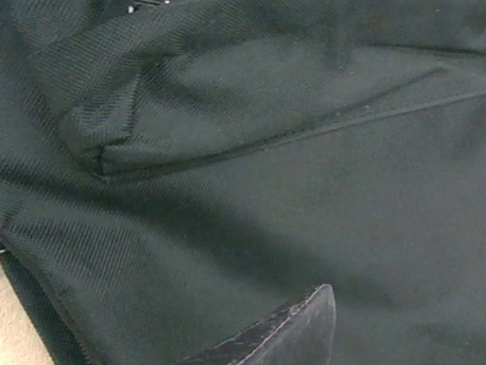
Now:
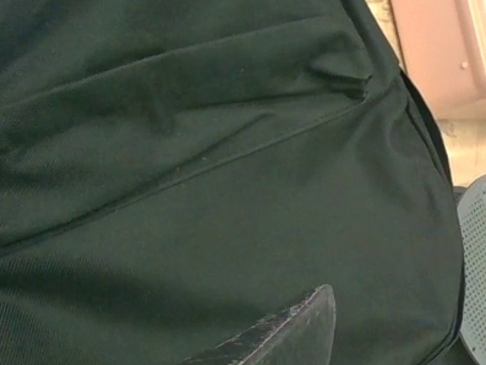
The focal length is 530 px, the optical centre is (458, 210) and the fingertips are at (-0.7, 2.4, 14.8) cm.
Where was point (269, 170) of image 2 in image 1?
[429, 135]
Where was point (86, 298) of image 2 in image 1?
[216, 245]
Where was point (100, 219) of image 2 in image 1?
[248, 157]
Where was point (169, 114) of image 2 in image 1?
[348, 47]
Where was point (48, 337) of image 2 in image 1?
[170, 283]
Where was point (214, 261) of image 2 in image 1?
[353, 228]
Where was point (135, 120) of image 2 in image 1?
[312, 47]
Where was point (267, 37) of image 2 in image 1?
out of view
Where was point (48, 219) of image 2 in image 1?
[197, 146]
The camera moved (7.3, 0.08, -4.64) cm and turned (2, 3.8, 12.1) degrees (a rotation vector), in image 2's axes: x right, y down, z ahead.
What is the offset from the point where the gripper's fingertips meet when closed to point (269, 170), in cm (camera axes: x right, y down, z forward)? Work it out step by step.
In image 1: (429, 135)
Lens distortion: small
Without the rotation = (429, 135) rotated by (-2, -3.8, -12.1) degrees = (381, 165)
Parallax in x = 381 - 269 = 112 px
Pixels from centre = 381 - 458 = -77 px
Depth = (focal length * move right - pixels from centre * move ahead) / parallax = (530 * 7.3 - (-77) * (-4.64)) / 112 = (3869 - 357.28) / 112 = 3511.72 / 112 = 31.4 cm
Right of the camera = (x - centre x) * depth / focal length = (269 - 458) * 31.4 / 530 = -11.2 cm
Down from the camera = (y - centre y) * depth / focal length = (170 - 210) * 31.4 / 530 = -2.4 cm
Offset = (right, down, depth) - fingertips = (-11.2, -2.4, 31.4) - (-0.7, 2.4, 14.8) = (-10.5, -4.8, 16.6) cm
Between the fingers? no
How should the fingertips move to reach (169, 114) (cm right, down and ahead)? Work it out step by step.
In image 1: (348, 47)
Lens distortion: small
Without the rotation = (348, 47) rotated by (-2, -3.8, -12.1) degrees = (282, 95)
Parallax in x = 282 - 169 = 113 px
Pixels from centre = 282 - 458 = -176 px
Depth = (focal length * move right - pixels from centre * move ahead) / parallax = (530 * 7.3 - (-176) * (-4.64)) / 113 = (3869 - 816.64) / 113 = 3052.36 / 113 = 27.0 cm
Right of the camera ≈ -14.9 cm
Down from the camera ≈ -4.9 cm
Offset = (right, down, depth) - fingertips = (-14.9, -4.9, 27.0) - (-0.7, 2.4, 14.8) = (-14.2, -7.3, 12.2) cm
Between the fingers? no
